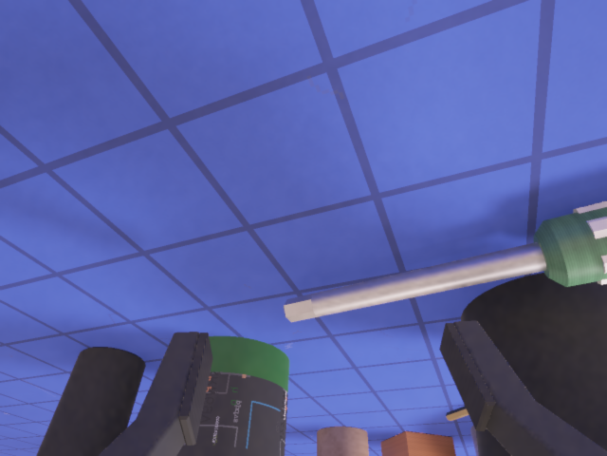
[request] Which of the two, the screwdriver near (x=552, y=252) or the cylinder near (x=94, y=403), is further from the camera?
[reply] the cylinder
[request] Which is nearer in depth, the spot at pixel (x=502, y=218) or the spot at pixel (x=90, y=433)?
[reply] the spot at pixel (x=502, y=218)
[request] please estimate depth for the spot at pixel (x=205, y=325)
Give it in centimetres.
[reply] approximately 15.4 cm
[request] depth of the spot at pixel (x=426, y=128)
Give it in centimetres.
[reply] approximately 8.1 cm
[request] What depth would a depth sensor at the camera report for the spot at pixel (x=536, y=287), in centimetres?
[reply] approximately 11.6 cm
